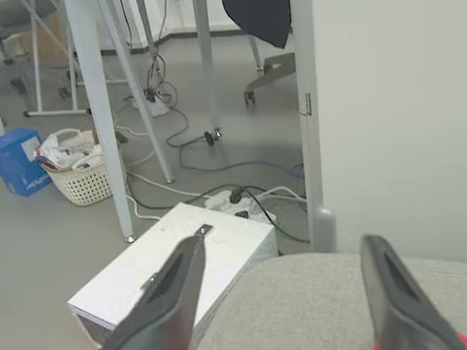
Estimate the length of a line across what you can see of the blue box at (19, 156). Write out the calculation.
Physical size ≈ 20.8 cm
Opposite edges: (7, 132), (36, 190)
Size in pixels = √((36 − 7)² + (190 − 132)²) = 65 px
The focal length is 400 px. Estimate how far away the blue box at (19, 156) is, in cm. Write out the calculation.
Depth = focal length × physical size ÷ size in pixels = 400 × 20.8 ÷ 65 = 128.0 cm
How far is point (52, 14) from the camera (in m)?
1.963
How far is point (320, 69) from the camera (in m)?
0.553
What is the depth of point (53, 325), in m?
0.896
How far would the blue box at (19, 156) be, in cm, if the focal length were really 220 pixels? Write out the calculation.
Depth = focal length × physical size ÷ size in pixels = 220 × 20.8 ÷ 65 = 70.4 cm
